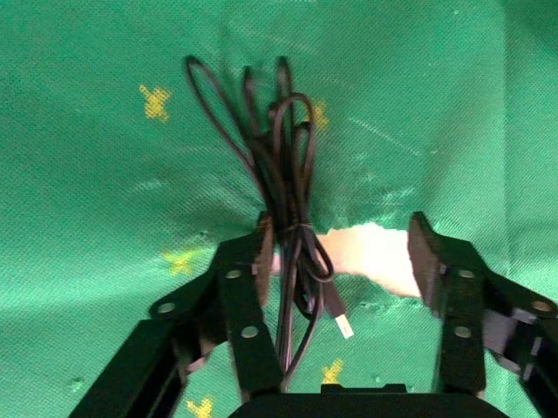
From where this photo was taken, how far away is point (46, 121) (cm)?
about 16.5 centimeters
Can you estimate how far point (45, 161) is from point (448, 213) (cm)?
about 18.1 centimeters
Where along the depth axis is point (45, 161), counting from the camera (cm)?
about 16.7 centimeters
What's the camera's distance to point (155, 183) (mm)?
about 170 millimeters
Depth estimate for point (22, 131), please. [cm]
about 16.5 centimeters
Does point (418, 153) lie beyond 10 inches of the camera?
no
